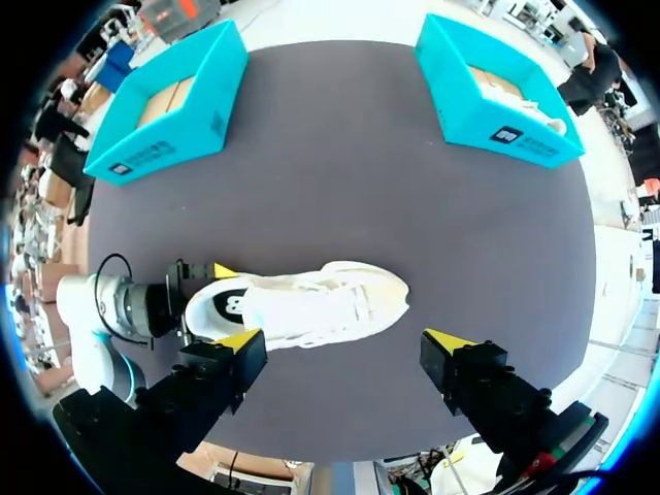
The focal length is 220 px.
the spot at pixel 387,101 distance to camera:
13.1 inches.
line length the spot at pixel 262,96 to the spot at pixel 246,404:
23.5 inches.
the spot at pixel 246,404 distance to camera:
12.0 inches.
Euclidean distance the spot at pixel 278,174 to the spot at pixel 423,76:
15.1 inches.
